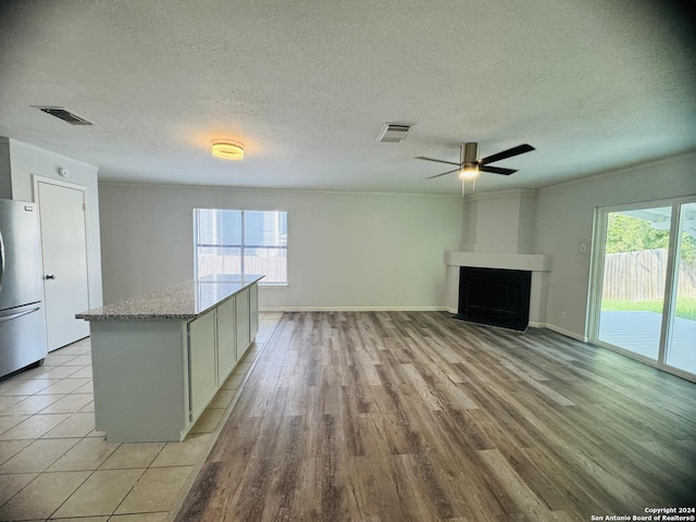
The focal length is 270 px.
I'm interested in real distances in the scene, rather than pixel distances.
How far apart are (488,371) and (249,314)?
3036 mm

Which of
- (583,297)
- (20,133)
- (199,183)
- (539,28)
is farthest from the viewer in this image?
(199,183)

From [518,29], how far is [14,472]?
380cm

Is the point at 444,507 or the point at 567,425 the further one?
the point at 567,425

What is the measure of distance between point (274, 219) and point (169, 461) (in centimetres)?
452

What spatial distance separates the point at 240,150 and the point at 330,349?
105 inches

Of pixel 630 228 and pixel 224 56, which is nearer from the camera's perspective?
pixel 224 56

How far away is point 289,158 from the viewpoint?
11.4 ft

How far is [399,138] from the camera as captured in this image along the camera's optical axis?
2.75 m

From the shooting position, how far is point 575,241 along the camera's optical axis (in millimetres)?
4363

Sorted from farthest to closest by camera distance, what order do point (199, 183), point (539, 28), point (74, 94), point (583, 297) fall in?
point (199, 183)
point (583, 297)
point (74, 94)
point (539, 28)

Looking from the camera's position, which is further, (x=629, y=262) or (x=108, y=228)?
(x=108, y=228)

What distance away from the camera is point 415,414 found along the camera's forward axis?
230 cm

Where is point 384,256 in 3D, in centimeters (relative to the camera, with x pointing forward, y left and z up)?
(592, -80, 11)

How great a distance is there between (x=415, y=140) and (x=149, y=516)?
11.3ft

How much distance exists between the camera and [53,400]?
7.98 feet

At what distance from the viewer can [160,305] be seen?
2131 millimetres

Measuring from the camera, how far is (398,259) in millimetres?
5953

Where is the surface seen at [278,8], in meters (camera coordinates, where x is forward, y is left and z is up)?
(1.24, 0.32, 1.16)

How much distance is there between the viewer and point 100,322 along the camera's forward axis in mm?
1857

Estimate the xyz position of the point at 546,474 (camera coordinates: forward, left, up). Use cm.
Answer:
(172, -126, -136)

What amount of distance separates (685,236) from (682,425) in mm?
2210

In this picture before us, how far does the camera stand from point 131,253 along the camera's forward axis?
17.6 feet
